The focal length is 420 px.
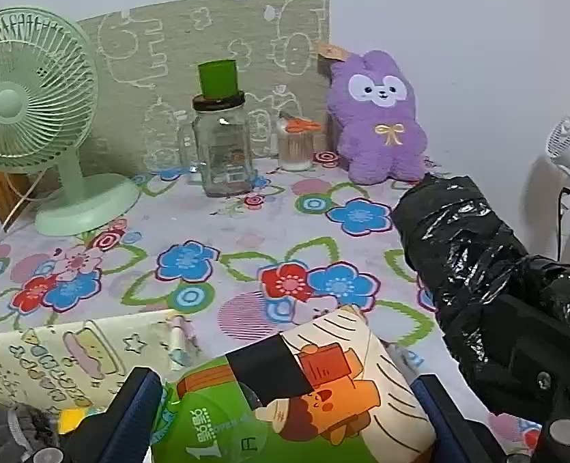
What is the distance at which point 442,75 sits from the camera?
2.227 ft

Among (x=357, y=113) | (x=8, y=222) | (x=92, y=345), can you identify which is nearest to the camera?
(x=92, y=345)

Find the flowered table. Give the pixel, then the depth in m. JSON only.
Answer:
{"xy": [223, 226], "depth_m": 0.521}

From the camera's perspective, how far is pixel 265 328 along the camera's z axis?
364 mm

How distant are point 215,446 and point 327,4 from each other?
26.12 inches

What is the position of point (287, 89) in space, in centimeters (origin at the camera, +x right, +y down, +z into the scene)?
(0.4, -23.6, 66.8)

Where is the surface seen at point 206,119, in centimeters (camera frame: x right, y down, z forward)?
(-10.3, -15.0, 53.8)

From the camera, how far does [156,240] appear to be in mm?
507

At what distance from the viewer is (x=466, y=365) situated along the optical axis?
119 millimetres

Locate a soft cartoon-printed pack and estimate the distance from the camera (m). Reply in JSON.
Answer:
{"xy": [288, 427], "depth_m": 0.098}

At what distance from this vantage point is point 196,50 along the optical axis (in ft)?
2.022

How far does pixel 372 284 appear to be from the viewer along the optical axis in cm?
40.7

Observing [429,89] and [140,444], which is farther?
[429,89]

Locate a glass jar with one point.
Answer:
(221, 151)

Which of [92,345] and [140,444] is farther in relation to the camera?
[92,345]

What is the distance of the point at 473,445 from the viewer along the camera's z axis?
0.075 meters

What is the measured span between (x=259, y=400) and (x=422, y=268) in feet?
0.229

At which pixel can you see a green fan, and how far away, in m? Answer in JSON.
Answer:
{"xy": [25, 117], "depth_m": 0.409}

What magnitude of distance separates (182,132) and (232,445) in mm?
645

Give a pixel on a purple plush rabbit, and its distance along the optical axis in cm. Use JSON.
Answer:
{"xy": [377, 123], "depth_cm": 58.1}

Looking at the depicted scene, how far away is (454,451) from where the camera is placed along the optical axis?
0.250 ft

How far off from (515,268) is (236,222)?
0.432m
